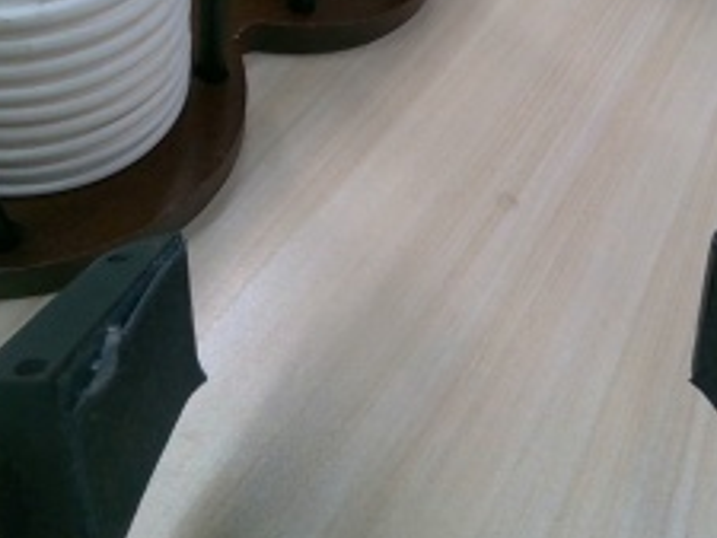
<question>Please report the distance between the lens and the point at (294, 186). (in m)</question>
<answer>0.174 meters</answer>
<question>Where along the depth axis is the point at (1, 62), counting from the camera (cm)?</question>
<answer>11.6 centimeters</answer>
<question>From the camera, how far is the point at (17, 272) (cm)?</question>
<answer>13.9 centimeters</answer>
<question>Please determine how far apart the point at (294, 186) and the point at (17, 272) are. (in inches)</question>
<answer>2.6 inches</answer>
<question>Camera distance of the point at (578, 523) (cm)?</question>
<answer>14.4 centimeters</answer>
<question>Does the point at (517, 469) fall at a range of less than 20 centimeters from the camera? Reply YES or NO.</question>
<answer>YES</answer>
